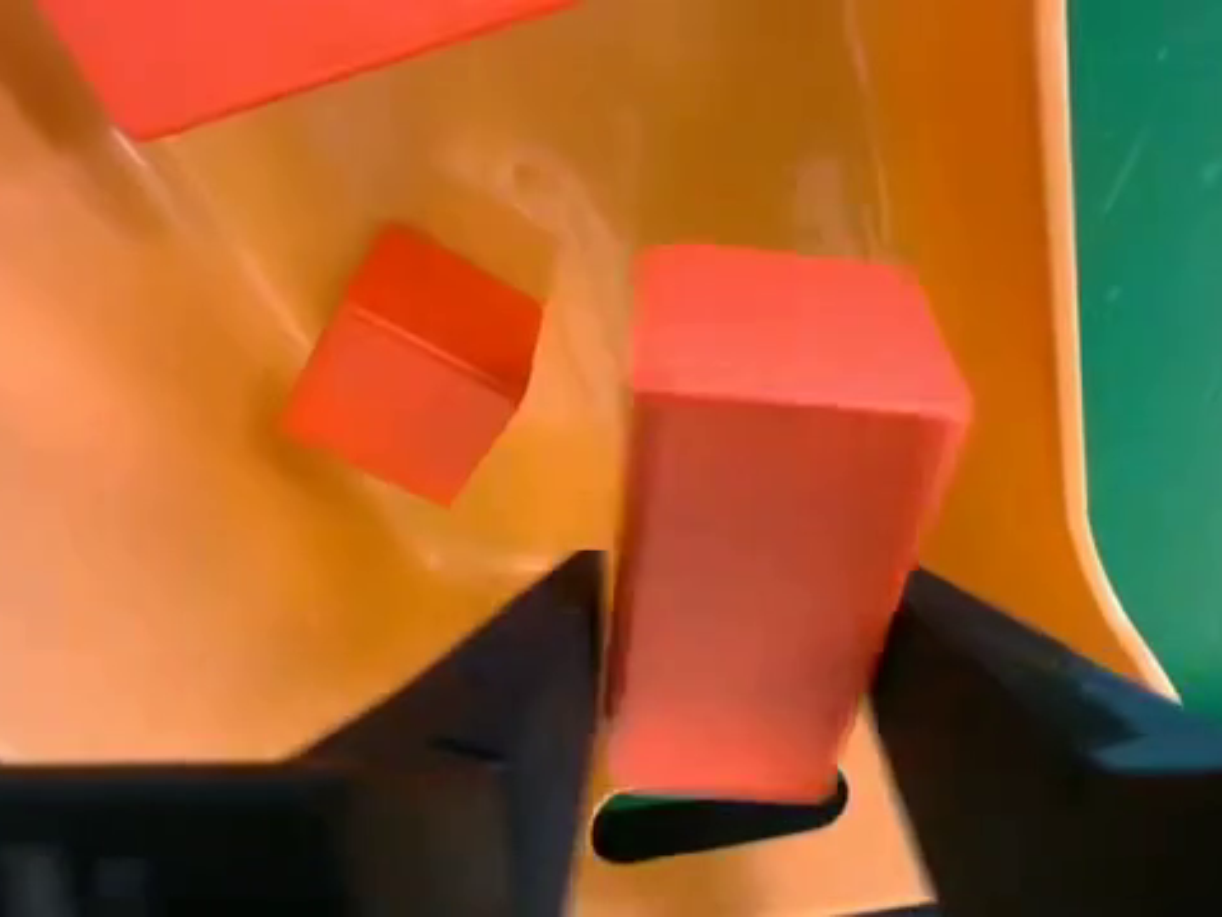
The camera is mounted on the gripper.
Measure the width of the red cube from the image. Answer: 32 millimetres
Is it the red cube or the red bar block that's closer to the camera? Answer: the red bar block
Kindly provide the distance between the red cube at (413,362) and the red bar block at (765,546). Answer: 78 millimetres
